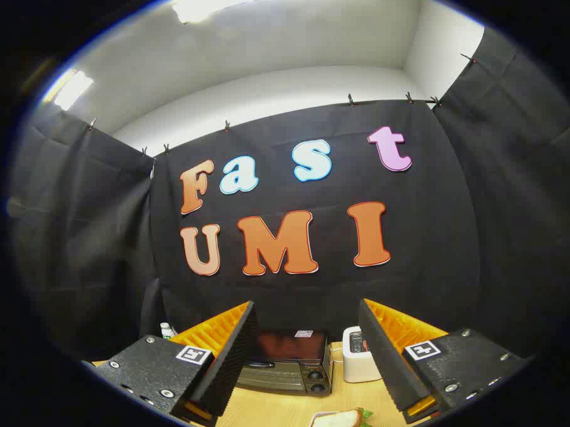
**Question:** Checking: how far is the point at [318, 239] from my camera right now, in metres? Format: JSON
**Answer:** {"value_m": 0.798}

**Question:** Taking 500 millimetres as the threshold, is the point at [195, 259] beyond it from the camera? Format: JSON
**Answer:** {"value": true}

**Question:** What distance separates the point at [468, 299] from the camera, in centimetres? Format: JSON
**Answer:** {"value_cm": 52.4}

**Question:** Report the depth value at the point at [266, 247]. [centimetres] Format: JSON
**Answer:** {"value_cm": 84.9}

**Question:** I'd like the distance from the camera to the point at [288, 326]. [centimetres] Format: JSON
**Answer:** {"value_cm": 74.1}

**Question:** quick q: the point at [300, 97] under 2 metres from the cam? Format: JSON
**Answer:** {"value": true}

